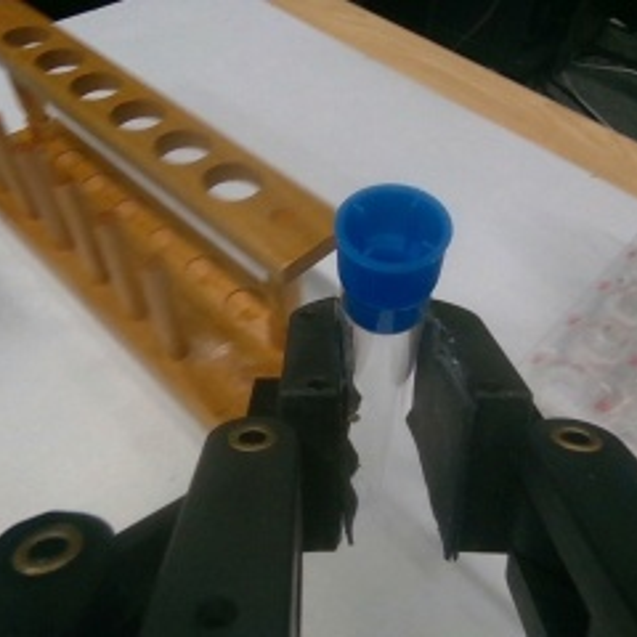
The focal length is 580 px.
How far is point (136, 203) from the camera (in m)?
0.309
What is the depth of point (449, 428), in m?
0.081
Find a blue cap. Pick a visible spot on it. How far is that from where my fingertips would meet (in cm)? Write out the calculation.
Where the fingertips would meet: at (368, 351), depth ≈ 11.2 cm
Blue cap: at (391, 218), depth ≈ 7.2 cm
Forward = object depth − fingertip depth = 7.2 − 11.2 = -4.0 cm
Right of the fingertips ≈ 0.0 cm
Down from the fingertips ≈ -1.9 cm
Distance = √(forward² + right² + down²) = √((-4.0)² + 0.0² + (-1.9)²) = 4.4 cm
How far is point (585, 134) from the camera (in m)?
0.443
